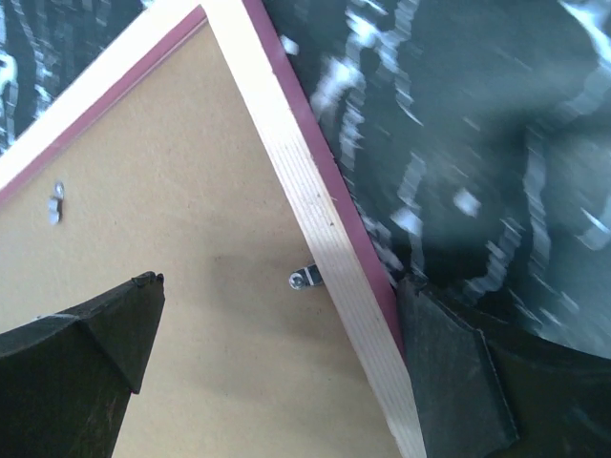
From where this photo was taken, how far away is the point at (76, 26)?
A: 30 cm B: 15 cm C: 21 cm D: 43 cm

C

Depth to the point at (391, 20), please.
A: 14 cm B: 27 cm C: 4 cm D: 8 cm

A

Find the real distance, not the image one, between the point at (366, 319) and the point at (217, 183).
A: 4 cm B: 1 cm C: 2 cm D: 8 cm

D

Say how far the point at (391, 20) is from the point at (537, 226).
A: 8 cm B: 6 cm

A

